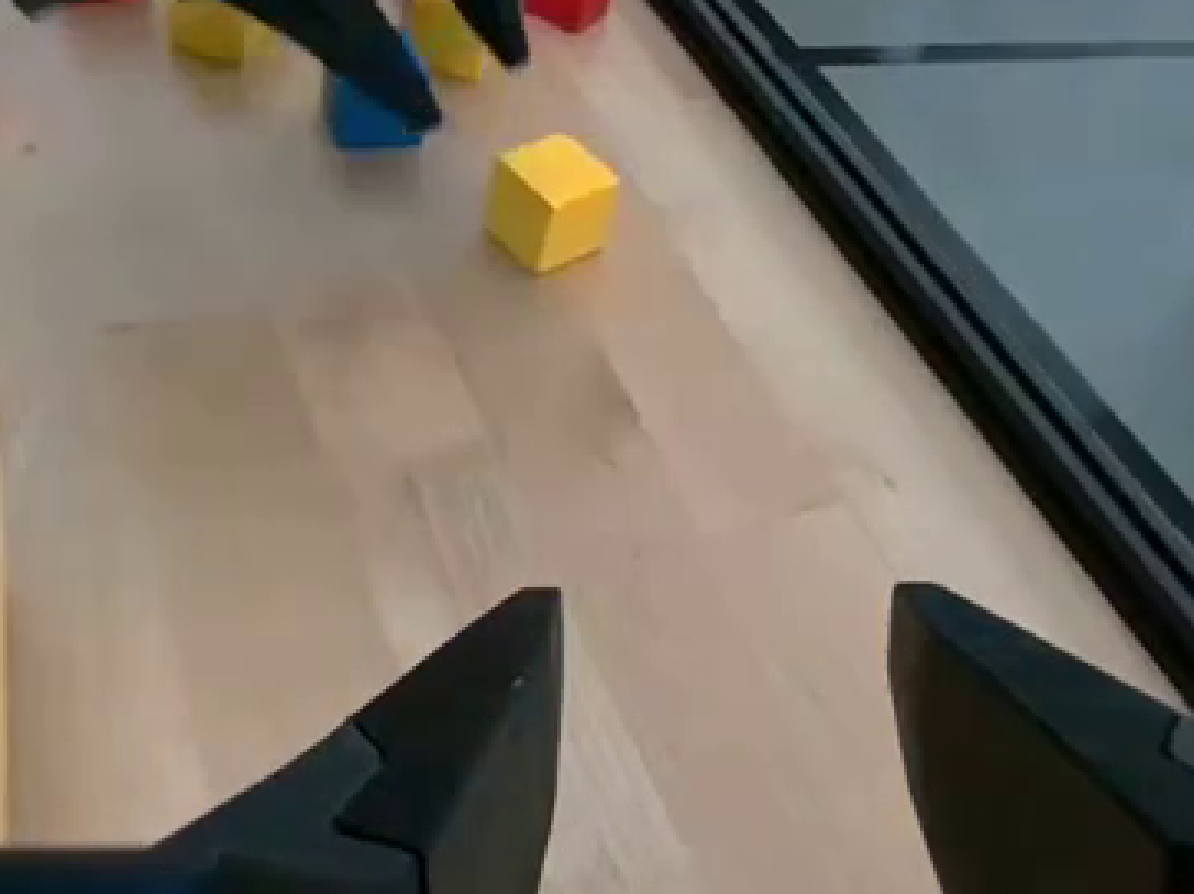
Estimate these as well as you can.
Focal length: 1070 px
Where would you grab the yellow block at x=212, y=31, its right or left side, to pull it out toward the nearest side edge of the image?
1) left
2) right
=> 1) left
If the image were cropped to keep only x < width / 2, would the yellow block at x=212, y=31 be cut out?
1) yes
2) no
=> 2) no
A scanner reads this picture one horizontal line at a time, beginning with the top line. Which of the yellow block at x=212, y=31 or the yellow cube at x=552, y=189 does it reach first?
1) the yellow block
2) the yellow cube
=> 1) the yellow block
